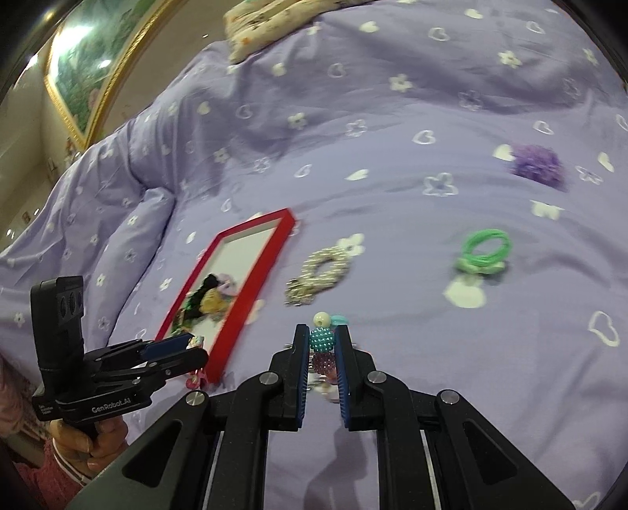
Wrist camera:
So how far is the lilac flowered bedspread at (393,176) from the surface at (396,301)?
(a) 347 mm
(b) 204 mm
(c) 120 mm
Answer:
(b) 204 mm
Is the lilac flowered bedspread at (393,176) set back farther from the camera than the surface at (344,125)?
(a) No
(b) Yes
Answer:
(a) No
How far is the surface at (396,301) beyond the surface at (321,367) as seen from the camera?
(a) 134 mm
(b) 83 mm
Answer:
(b) 83 mm
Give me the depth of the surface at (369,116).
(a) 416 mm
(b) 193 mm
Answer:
(a) 416 mm
